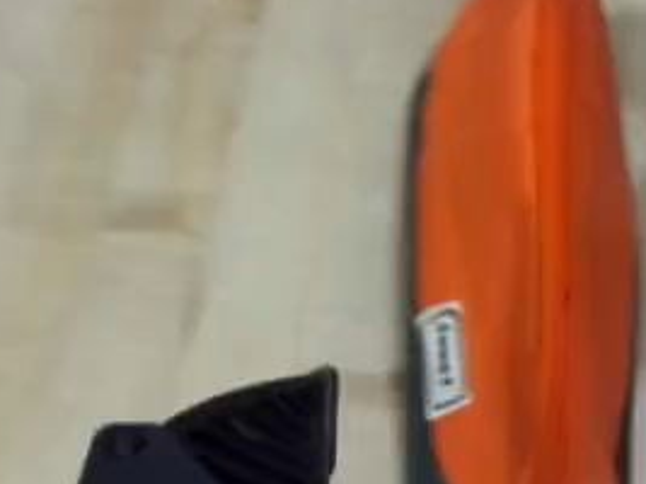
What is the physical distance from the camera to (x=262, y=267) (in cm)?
35.2

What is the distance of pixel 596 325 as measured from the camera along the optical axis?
0.867ft

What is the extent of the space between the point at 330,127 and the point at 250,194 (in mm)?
46

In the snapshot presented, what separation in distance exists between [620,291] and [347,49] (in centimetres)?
17.4

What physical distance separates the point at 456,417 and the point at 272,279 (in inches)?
4.15

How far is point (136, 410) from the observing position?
327 millimetres

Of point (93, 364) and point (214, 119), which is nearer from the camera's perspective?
point (93, 364)

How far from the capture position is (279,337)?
339 mm

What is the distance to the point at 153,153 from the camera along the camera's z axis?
1.229 feet

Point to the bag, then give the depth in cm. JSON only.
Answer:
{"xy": [531, 264], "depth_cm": 25.8}

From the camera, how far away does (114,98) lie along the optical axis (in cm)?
38.7

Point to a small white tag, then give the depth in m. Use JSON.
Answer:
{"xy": [443, 361], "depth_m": 0.284}

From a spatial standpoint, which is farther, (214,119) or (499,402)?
(214,119)

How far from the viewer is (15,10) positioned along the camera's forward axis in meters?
0.407

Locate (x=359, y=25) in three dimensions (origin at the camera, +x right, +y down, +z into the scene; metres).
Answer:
(0.017, -0.096, 0.405)

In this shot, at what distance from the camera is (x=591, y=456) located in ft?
0.859

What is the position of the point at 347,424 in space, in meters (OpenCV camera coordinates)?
(0.009, 0.068, 0.324)

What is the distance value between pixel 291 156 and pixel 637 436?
0.582 ft
